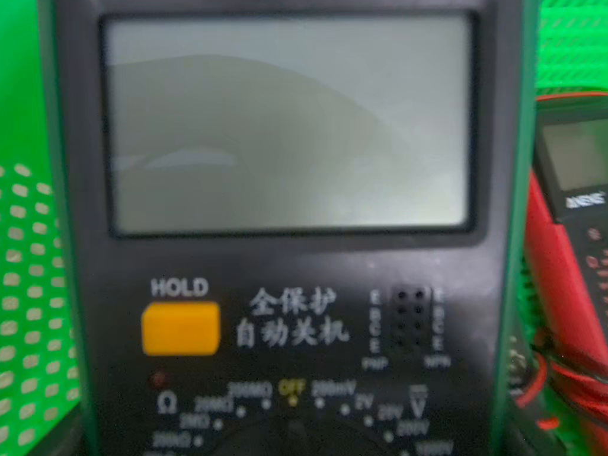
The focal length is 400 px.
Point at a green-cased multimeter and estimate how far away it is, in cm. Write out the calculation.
Position in the image: (282, 201)
Edge pixels: (66, 222), (521, 222)
Apparent size = 521 - 66 = 455 px
True size: about 7.6 cm
Distance = focal length * true size / apparent size = 400 * 7.6 / 455 = 6.7 cm
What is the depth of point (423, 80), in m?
0.066
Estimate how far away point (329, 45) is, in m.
0.065
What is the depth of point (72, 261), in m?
0.065
